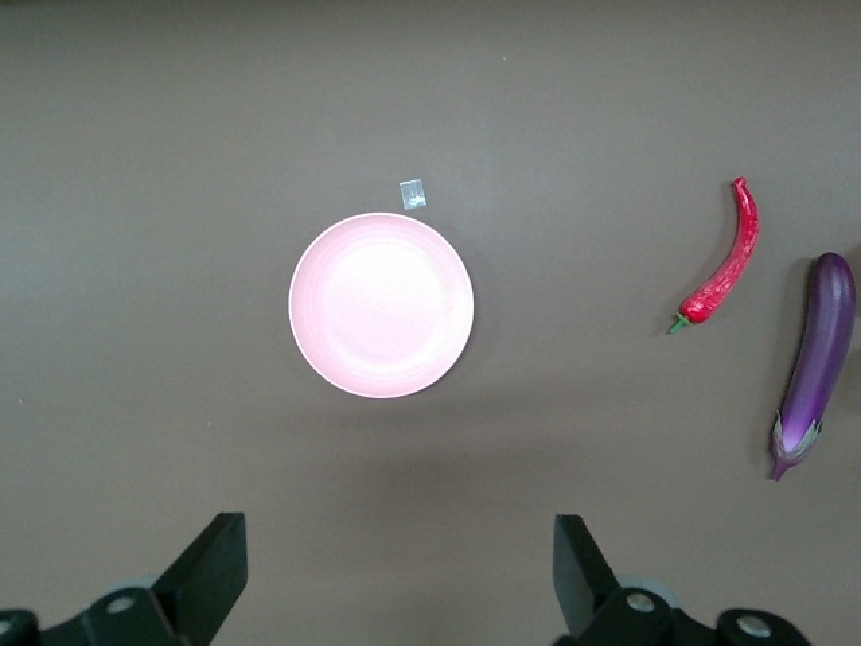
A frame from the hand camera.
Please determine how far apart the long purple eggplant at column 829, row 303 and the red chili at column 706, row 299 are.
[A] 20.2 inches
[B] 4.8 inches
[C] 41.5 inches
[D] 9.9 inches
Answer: [B]
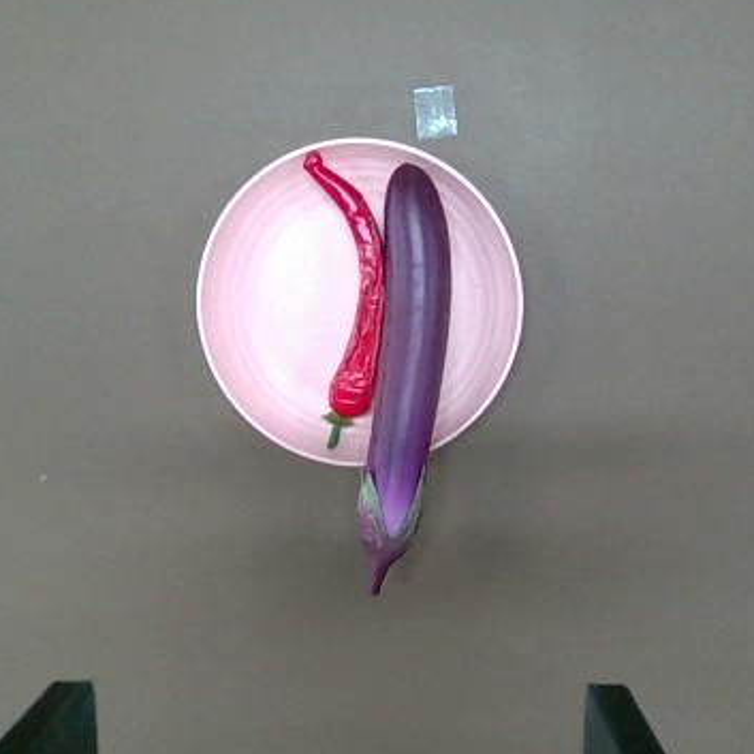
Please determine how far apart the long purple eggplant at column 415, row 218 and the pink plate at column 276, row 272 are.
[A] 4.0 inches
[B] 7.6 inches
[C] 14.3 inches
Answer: [A]
